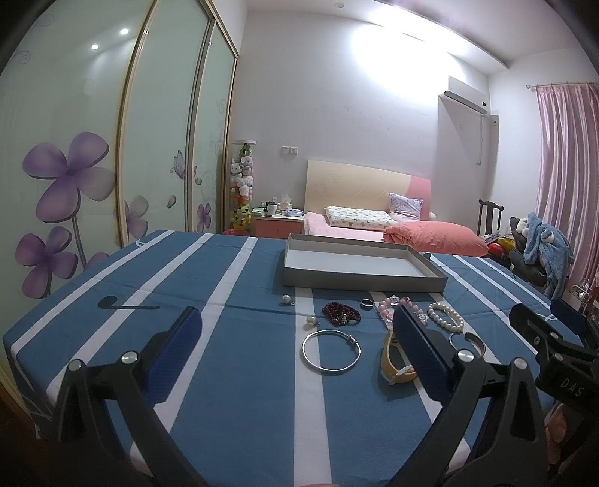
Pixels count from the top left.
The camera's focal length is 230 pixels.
Q1. Along the viewing direction, how far away is the point at (246, 90)?
1: 206 centimetres 2: 119 centimetres
A1. 1

Q2. How far apart are the point at (330, 161) and the point at (417, 199) in real space, point to point?
1: 108 centimetres 2: 227 centimetres
A2. 1

Q3. Can you see whether the point at (365, 411) or the point at (256, 130) is farther from the camera?
1: the point at (256, 130) 2: the point at (365, 411)
A3. 1

Q4. What's the spatial distance between the point at (248, 168) and the point at (256, 130)?
1: 87 centimetres 2: 46 centimetres
A4. 2

Q5. Is the point at (417, 199) nearer than 440 centimetres to the camera or not?
1: No 2: Yes
A5. 2

Q6. how far away is the point at (330, 161) from the camera in this shot
1: 232 centimetres 2: 79 centimetres 3: 397 centimetres 4: 135 centimetres
A6. 1

Q7. Give me the direct distance from the point at (246, 90) to the point at (365, 411).
1: 68 centimetres 2: 136 centimetres 3: 270 centimetres 4: 537 centimetres
A7. 3

Q8. Estimate the camera's range to the point at (248, 168).
1: 469 centimetres 2: 215 centimetres
A8. 2

